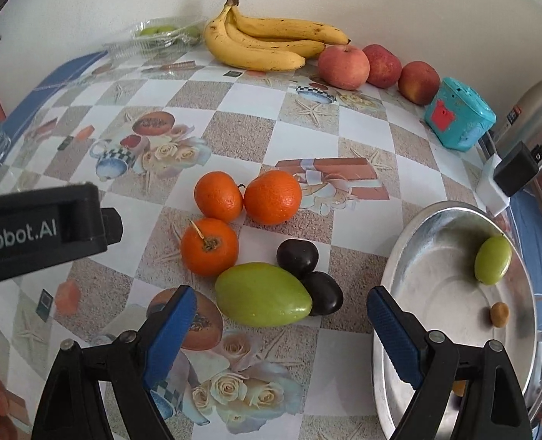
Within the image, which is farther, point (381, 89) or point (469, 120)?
point (381, 89)

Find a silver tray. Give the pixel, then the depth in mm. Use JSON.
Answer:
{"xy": [427, 287], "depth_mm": 155}

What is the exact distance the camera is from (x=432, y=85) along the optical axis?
0.259m

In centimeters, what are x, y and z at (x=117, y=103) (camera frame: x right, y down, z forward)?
(-20.3, -15.4, 23.4)

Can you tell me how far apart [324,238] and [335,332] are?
0.224 ft

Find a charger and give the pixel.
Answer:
(512, 171)

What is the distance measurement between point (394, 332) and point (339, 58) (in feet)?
0.993

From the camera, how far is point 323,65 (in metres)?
0.259

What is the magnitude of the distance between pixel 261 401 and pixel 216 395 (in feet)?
0.090

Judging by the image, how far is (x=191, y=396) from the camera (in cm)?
10.9

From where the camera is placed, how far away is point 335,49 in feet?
0.801

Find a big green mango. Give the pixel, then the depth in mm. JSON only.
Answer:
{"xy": [262, 293], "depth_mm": 115}

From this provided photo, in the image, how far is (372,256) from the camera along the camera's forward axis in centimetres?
16.6

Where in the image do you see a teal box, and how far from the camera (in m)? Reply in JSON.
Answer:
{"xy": [459, 113], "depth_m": 0.205}

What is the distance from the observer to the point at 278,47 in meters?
0.276

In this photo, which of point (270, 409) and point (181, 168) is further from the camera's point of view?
point (181, 168)

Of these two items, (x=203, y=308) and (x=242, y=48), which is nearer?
(x=203, y=308)

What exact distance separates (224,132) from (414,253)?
0.658 ft

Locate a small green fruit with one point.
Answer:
[492,260]

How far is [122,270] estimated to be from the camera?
14.3 centimetres

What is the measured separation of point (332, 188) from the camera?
19.2cm

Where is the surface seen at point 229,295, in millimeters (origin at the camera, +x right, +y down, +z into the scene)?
(-22, 39, 117)
